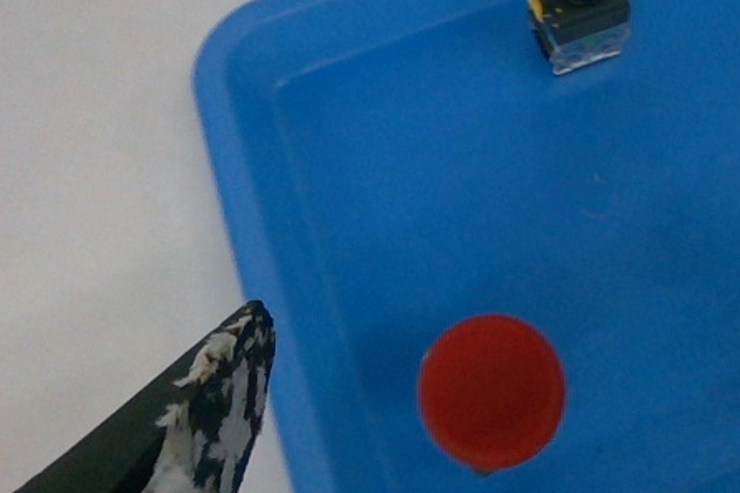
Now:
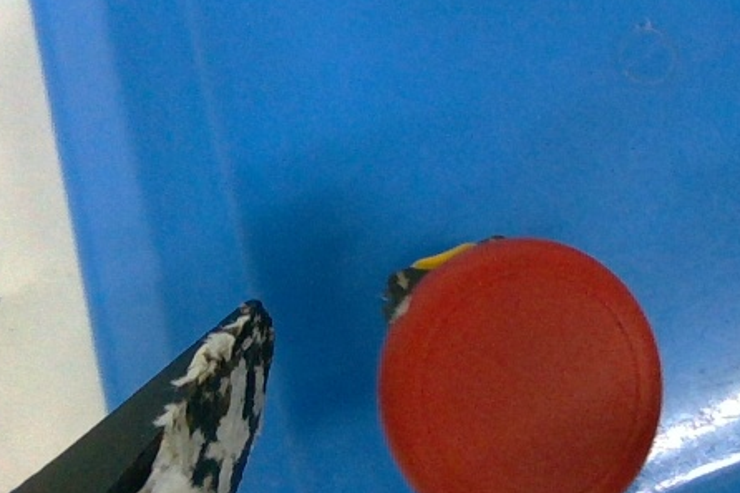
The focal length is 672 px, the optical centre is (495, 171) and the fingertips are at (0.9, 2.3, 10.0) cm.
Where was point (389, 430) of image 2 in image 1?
[425, 419]
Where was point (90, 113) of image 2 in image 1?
[262, 280]
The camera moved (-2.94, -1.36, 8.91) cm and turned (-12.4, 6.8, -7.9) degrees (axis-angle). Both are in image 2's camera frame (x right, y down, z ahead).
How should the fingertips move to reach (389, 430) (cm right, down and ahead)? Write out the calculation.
In image 1: (425, 419)
Lens distortion: small
Corrected for the turn = (425, 419) rotated by (12.4, -6.8, 7.9) degrees = (326, 251)
Parallax in y = 251 − 430 = -179 px
Pixels from centre = 251 − 171 = 80 px
Depth = (focal length × move down − pixels from centre × move ahead) ÷ parallax = (672 × (-1.36) − 80 × 8.91) ÷ (-179) = (-913.92 − 712.8) ÷ (-179) = -1626.72 ÷ (-179) = 9.1 cm
Right of the camera = (x − centre x) × depth ÷ focal length = (389 − 495) × 9.1 ÷ 672 = -1.4 cm
Down from the camera = (y − centre y) × depth ÷ focal length = (430 − 171) × 9.1 ÷ 672 = 3.5 cm
Offset = (right, down, depth) − fingertips = (-1.4, 3.5, 9.1) − (0.9, 2.3, 10.0) = (-2.3, 1.2, -0.9) cm
If I closed now, would that point be between the fingertips? maybe
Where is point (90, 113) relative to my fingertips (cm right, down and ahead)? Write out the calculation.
In image 1: (262, 280)
Lens distortion: small
Corrected for the turn = (262, 280) rotated by (12.4, -6.8, 7.9) degrees = (167, 96)
Parallax in x = 167 − 90 = 77 px
Pixels from centre = 167 − 495 = -328 px
Depth = (focal length × move right − pixels from centre × move ahead) ÷ parallax = (672 × (-2.94) − (-328) × 8.91) ÷ 77 = (-1975.68 − (-2922.48)) ÷ 77 = 946.8 ÷ 77 = 12.3 cm
Right of the camera = (x − centre x) × depth ÷ focal length = (90 − 495) × 12.3 ÷ 672 = -7.4 cm
Down from the camera = (y − centre y) × depth ÷ focal length = (113 − 171) × 12.3 ÷ 672 = -1.1 cm
Offset = (right, down, depth) − fingertips = (-7.4, -1.1, 12.3) − (0.9, 2.3, 10.0) = (-8.3, -3.4, 2.3) cm
If I closed now, would that point be between the fingertips? no
